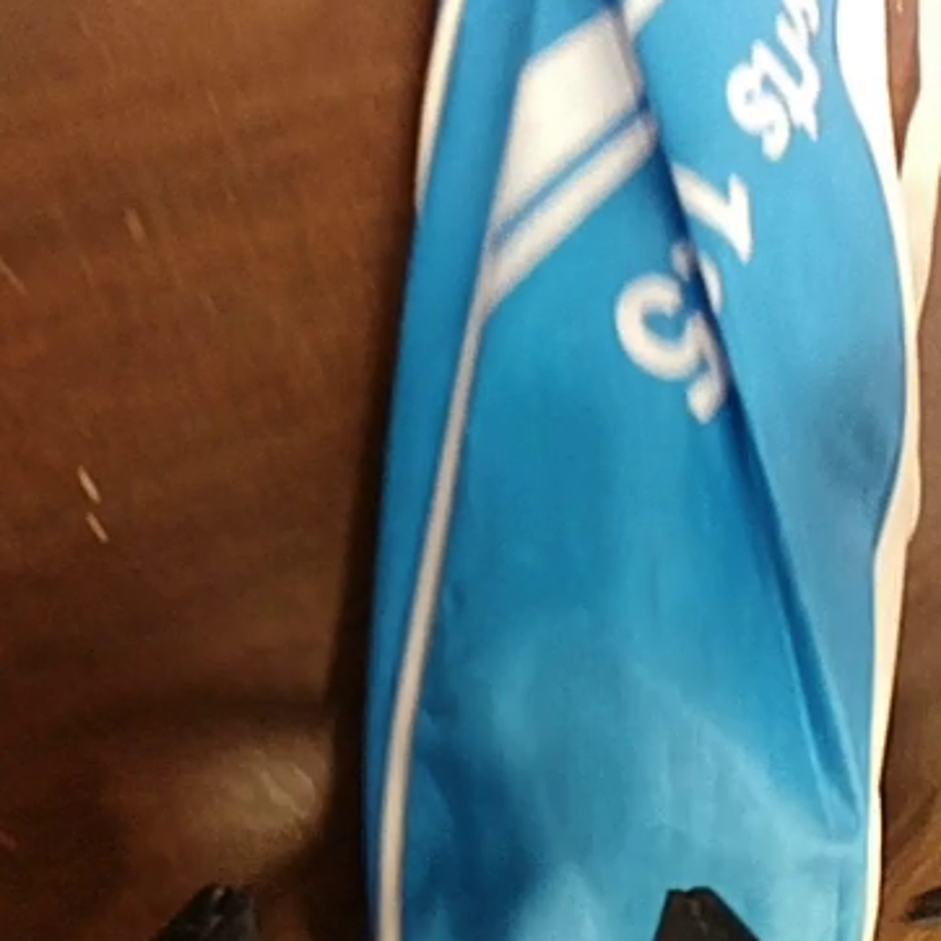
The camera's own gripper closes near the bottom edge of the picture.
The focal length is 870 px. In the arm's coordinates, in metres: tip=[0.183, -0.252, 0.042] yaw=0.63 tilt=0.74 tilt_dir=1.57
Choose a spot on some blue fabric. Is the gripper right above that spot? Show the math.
Blue fabric: pixel (630, 690)
Spot straight below the gripper: (389, 889)
Gap right in the image: about 0.026 m
Gap up in the image: about 0.028 m
Image right, in the arm's axes = (cos(yaw), sin(yaw)) = (cos(0.63), sin(0.63)) = (0.808, 0.589)
Image up, in the arm's axes = (-sin(yaw), cos(yaw)) = (-0.589, 0.808)
Move = gap right * image right + gap up * image up = 0.026 * (0.808, 0.589) + 0.028 * (-0.589, 0.808) = (0.005, 0.038) m
New position = tip + move = (0.183, -0.252) + (0.005, 0.038) = (0.188, -0.214) m
Distance to move = sqrt(0.005^2 + 0.038^2) = 0.038 m
Lined up (within 0.02 m)? 0.038 >= 0.02, so no
